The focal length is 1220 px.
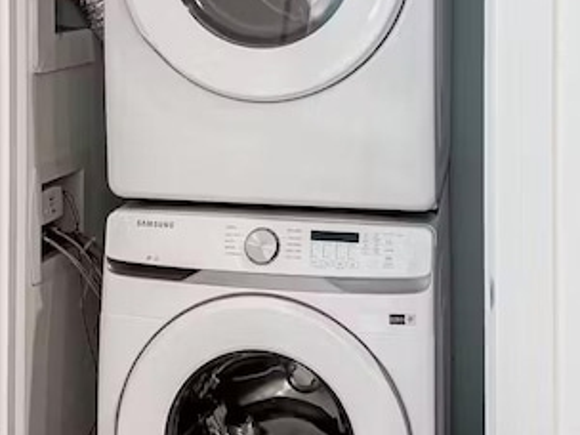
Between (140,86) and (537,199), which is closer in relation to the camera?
(537,199)

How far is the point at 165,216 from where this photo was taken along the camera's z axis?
2062 millimetres

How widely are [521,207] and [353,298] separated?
428 mm

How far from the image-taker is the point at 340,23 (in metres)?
1.96

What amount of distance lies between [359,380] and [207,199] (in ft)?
1.33

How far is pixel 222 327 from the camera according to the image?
1995 mm

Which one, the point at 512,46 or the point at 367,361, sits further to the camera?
the point at 367,361

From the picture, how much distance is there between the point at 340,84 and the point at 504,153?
1.40ft

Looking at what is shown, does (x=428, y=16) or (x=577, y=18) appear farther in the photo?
(x=428, y=16)

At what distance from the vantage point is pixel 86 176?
2405mm

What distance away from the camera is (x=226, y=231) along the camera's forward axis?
6.67ft

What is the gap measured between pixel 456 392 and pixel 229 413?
68cm

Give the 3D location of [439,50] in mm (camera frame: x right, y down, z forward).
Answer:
(251, -279, 2026)

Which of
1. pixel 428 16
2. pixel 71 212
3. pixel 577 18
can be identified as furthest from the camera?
pixel 71 212

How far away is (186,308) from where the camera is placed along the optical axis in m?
2.03

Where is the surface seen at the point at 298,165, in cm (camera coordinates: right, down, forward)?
(1, -9, 203)

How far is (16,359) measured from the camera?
6.54 feet

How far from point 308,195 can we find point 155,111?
0.30 metres

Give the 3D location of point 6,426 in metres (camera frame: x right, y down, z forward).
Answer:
(-0.45, 0.33, 1.95)

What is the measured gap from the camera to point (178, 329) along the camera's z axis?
2.01 m

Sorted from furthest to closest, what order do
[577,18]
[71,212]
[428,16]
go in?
[71,212] > [428,16] > [577,18]

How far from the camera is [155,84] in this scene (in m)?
2.06

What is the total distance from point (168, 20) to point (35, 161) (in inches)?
13.0
